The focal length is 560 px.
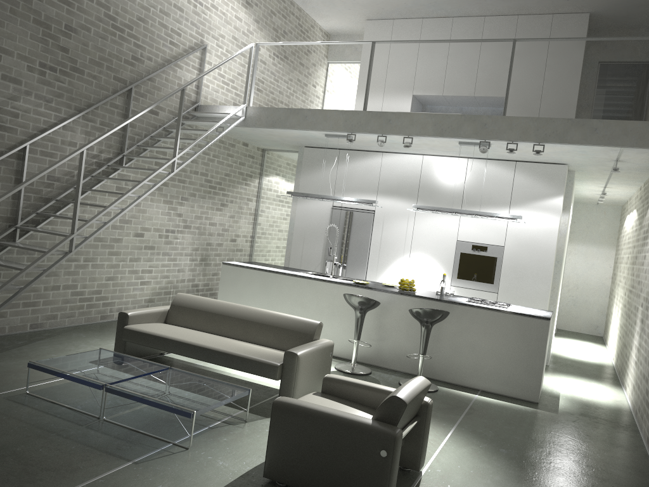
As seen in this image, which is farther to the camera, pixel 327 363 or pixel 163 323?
pixel 163 323

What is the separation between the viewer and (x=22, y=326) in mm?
6470

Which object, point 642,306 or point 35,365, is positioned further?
point 642,306

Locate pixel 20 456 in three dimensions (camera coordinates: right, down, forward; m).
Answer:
(-1.89, 1.32, 3.50)

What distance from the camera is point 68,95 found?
663 cm

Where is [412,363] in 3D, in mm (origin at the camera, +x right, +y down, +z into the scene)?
(1083, 1471, 6883)

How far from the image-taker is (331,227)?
9.39 meters

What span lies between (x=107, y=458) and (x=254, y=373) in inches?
63.7

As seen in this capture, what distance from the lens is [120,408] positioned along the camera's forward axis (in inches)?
178

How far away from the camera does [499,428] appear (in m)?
5.26

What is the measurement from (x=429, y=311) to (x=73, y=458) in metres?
3.80

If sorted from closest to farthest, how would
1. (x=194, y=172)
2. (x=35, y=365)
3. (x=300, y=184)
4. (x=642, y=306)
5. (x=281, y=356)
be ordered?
(x=35, y=365), (x=281, y=356), (x=642, y=306), (x=194, y=172), (x=300, y=184)

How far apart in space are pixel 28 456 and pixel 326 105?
10508mm

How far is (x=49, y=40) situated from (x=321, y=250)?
5002 millimetres

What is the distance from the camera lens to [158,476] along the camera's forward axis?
3.47m

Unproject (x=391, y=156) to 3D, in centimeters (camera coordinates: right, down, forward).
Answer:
(109, -140, 904)

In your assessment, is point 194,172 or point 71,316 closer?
point 71,316

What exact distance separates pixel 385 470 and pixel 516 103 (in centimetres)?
867

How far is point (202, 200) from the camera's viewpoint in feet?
30.3

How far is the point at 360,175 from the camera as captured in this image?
925 cm

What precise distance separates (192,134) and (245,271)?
2480 millimetres

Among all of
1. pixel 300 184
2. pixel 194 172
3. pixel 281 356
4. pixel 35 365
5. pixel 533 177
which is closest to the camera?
pixel 35 365

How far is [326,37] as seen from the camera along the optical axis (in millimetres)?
12571
